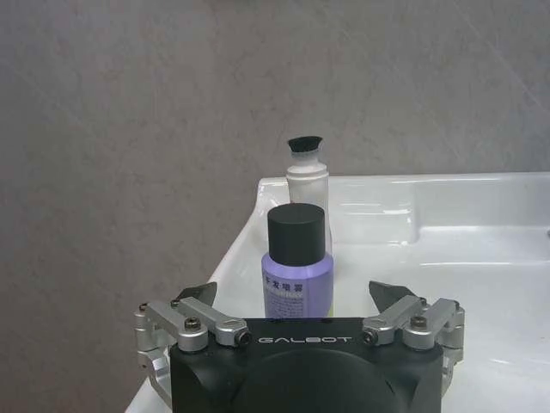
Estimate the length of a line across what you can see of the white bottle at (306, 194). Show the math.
Physical size ≈ 3.5 cm
Edges: (289, 195), (328, 194)
Apparent size = √((328 - 289)² + (195 - 194)²) = 39 px
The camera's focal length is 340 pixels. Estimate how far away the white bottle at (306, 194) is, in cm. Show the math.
Depth = focal length × physical size / apparent size = 340 × 3.5 / 39 = 30.5 cm
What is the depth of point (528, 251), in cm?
38.0
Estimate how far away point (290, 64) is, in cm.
43.6
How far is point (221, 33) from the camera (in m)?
0.435
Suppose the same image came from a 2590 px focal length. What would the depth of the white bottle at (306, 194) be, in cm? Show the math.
Depth = focal length × physical size / apparent size = 2590 × 3.5 / 39 = 232.4 cm
